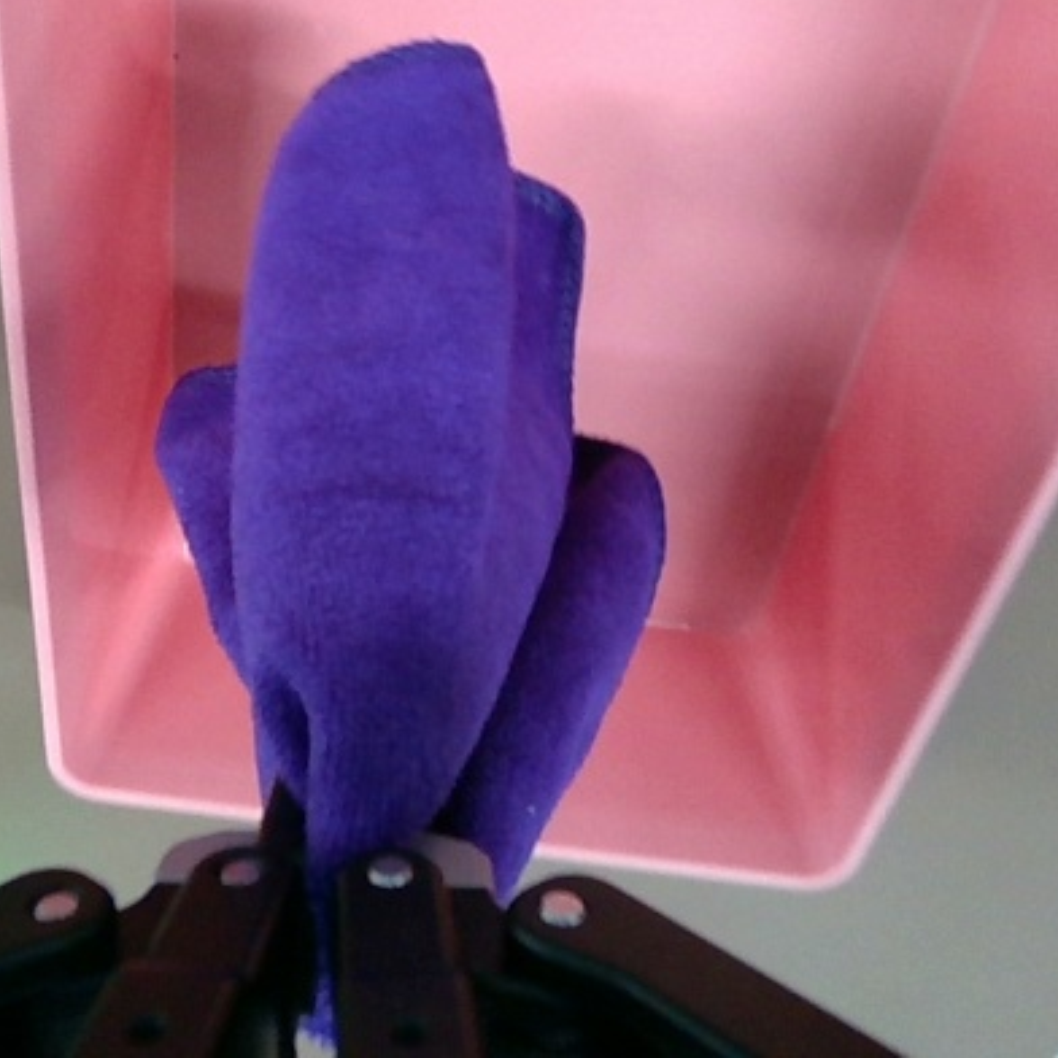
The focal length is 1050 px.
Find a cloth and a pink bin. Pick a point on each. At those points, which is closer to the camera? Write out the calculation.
Cloth: pixel (384, 492), depth ≈ 14.6 cm
Pink bin: pixel (897, 306), depth ≈ 31.2 cm
Comparison: 14.6 < 31.2
Answer: cloth
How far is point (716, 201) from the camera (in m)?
0.306
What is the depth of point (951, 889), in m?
0.464
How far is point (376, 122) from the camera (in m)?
0.168
